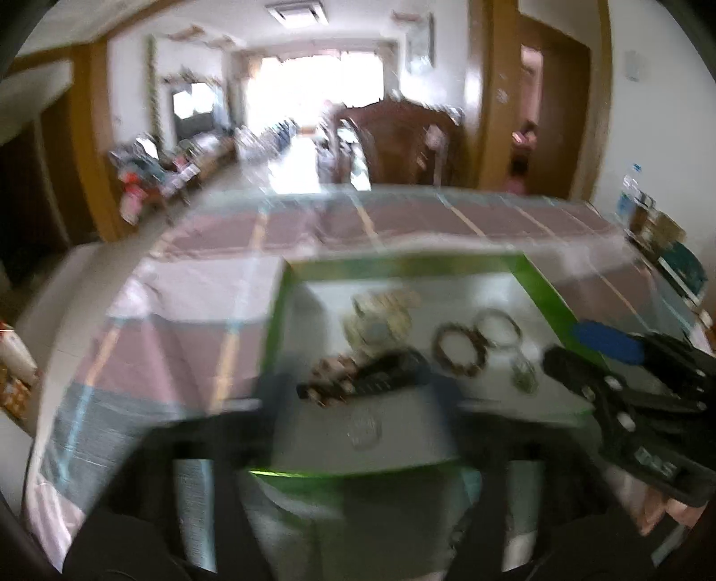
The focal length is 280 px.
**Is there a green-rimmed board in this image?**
Yes.

